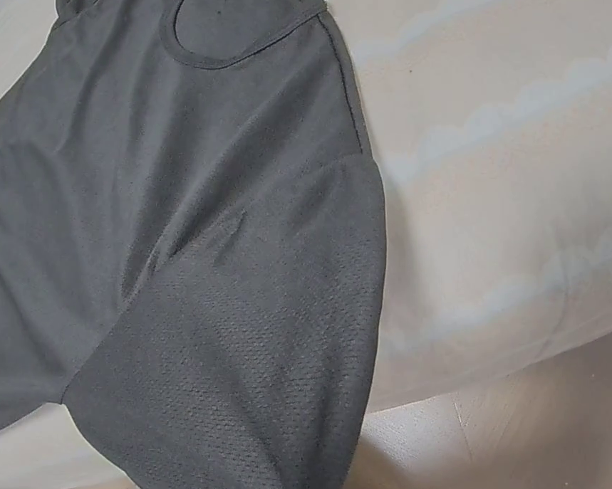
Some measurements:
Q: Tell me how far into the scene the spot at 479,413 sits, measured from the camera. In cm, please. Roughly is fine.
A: 47cm
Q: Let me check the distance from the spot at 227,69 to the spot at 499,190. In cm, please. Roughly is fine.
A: 18cm
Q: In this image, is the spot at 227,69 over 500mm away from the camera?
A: nope
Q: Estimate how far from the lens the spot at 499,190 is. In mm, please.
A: 155mm
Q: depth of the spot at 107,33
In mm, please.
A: 312mm
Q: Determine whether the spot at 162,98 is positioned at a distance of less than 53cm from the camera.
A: yep
